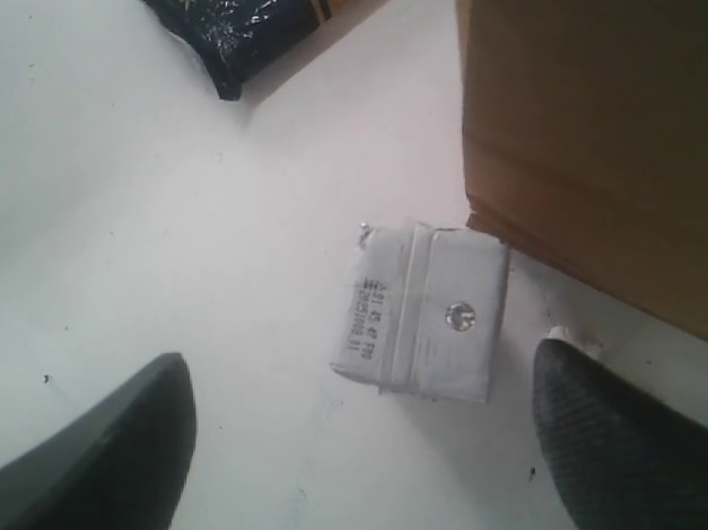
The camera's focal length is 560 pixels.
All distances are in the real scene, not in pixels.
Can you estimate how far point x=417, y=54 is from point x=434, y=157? 53 millimetres
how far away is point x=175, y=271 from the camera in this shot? 264 millimetres
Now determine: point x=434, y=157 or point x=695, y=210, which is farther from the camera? Point x=434, y=157
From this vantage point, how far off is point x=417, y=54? 268 millimetres
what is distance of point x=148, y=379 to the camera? 104 millimetres
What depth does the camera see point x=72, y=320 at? 265 millimetres
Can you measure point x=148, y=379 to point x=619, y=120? 93 millimetres
